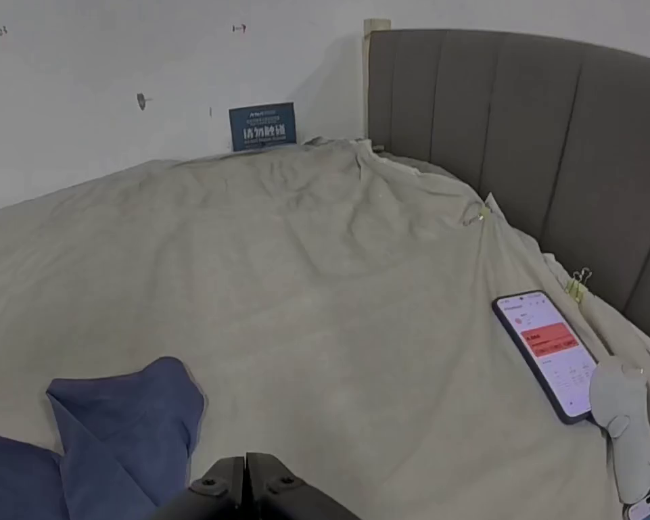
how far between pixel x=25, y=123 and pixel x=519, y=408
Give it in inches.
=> 45.4 inches
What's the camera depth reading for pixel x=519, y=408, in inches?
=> 11.9 inches
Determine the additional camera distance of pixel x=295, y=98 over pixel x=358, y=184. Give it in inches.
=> 12.4 inches
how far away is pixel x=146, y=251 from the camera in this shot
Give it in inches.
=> 20.2 inches
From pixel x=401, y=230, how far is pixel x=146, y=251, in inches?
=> 14.5 inches
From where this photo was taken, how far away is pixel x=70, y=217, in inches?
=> 25.1 inches
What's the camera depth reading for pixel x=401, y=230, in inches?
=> 21.5 inches
